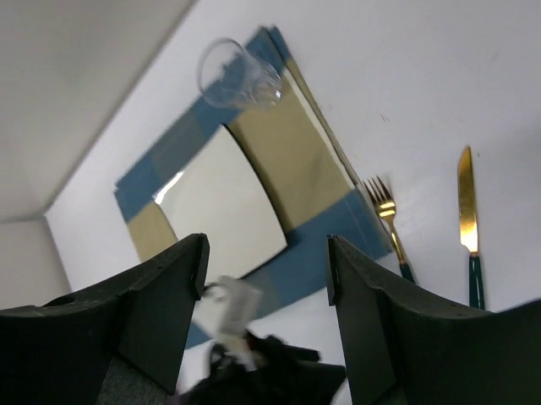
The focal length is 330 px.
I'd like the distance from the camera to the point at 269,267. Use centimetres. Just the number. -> 49.4
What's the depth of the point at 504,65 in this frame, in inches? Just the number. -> 13.0
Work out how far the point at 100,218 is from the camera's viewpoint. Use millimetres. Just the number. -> 745
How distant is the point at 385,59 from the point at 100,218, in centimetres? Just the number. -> 67.1
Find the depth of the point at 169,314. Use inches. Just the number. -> 4.2
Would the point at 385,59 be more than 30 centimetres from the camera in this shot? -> Yes
